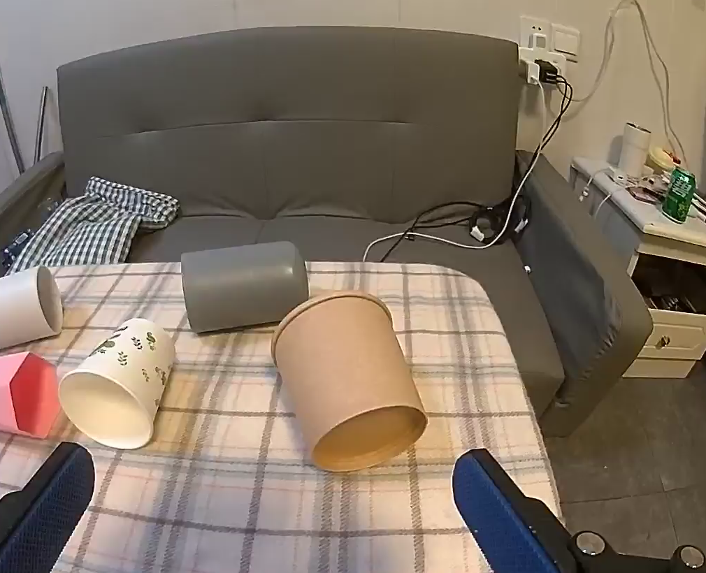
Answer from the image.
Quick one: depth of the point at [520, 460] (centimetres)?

27.3 centimetres.

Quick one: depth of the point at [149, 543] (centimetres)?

20.3 centimetres.

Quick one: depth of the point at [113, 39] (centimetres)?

88.4 centimetres.

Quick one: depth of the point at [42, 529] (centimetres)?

6.0 centimetres.

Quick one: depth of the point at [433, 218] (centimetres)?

98.6 centimetres.

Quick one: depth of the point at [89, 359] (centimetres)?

24.3 centimetres.

